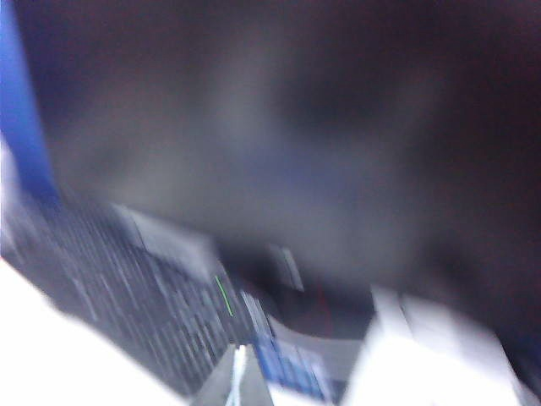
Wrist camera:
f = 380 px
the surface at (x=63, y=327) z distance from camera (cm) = 48
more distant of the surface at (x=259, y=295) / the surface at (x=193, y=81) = surface at (x=259, y=295)
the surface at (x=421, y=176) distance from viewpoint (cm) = 31
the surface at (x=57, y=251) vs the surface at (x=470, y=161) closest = surface at (x=470, y=161)
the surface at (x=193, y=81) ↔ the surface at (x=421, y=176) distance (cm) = 21
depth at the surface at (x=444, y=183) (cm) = 31
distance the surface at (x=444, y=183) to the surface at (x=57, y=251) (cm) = 51
